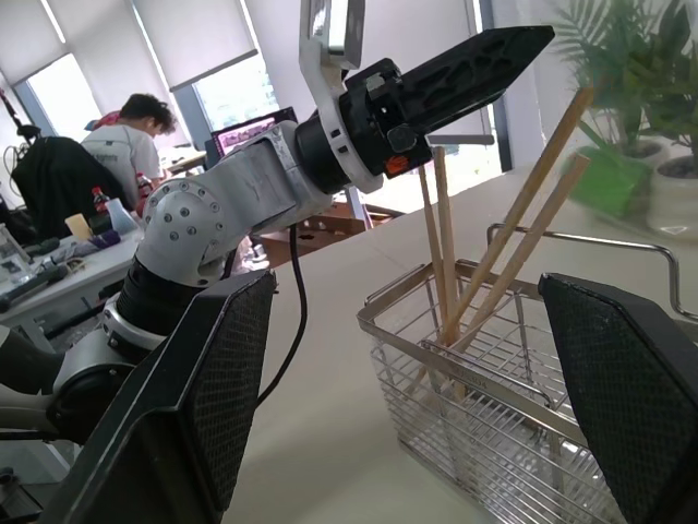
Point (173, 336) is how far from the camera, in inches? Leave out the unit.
2.7
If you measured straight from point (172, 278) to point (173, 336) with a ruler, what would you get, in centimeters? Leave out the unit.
21.3
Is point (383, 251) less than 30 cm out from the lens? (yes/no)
no
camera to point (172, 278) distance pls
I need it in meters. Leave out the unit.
0.266
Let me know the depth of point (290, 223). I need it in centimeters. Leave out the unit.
26.6
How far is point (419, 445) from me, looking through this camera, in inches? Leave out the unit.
13.5
